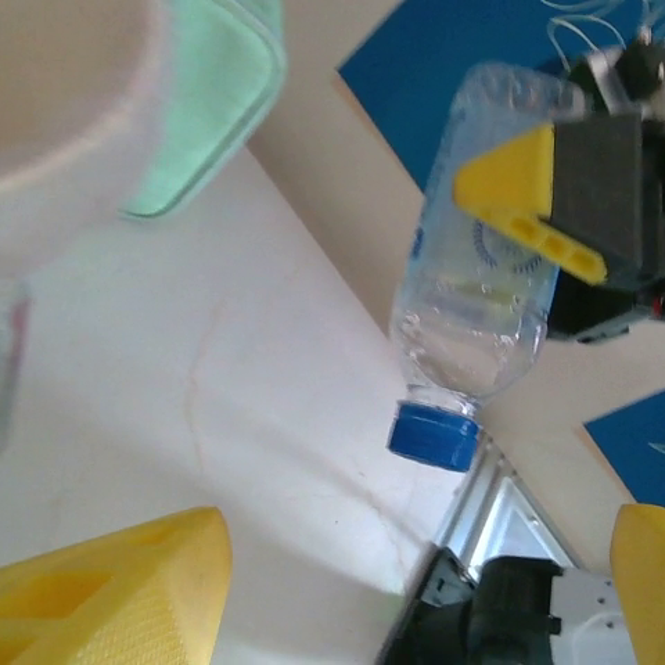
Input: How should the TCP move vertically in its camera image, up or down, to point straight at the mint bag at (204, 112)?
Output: up
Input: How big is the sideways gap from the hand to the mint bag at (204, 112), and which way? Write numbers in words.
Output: sixteen centimetres left
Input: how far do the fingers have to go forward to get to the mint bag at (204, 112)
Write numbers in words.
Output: thirty-seven centimetres
